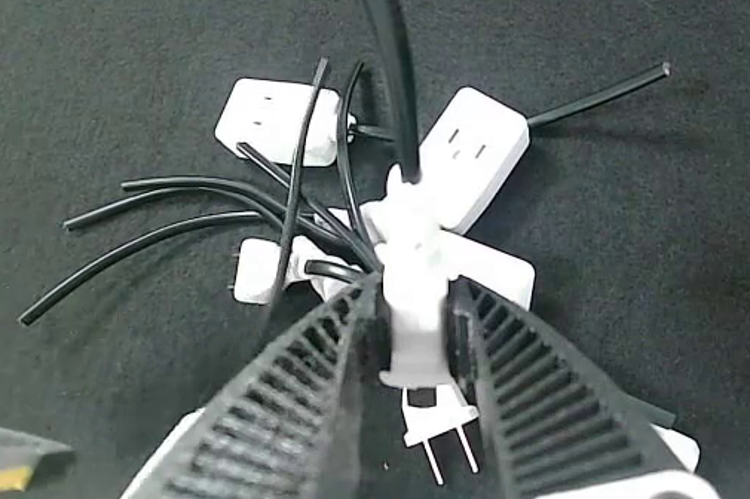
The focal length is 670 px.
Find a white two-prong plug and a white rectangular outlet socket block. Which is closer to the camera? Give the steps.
White two-prong plug: at (450, 413), depth ≈ 21.1 cm
White rectangular outlet socket block: at (477, 141), depth ≈ 23.9 cm
Compare the depths: 21.1 < 23.9
Answer: white two-prong plug
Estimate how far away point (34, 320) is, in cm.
28.2
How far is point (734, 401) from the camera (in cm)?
20.6
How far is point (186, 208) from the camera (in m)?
0.288
